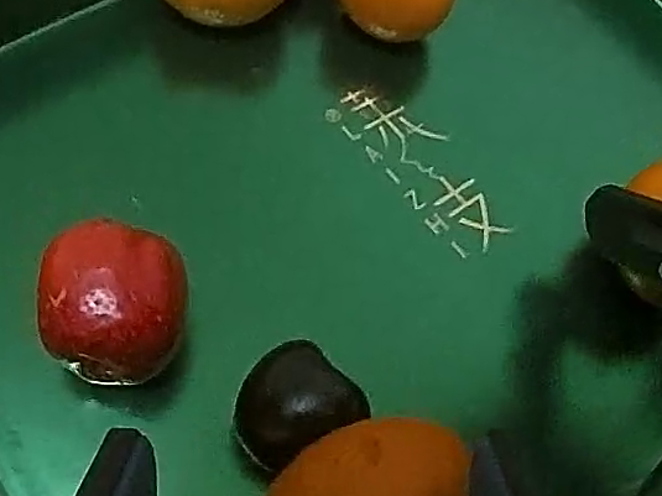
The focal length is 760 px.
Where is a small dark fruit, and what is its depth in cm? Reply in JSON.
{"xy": [298, 397], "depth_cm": 15.3}
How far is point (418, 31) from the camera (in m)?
0.223
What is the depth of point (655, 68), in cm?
25.4
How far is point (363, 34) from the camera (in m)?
0.237
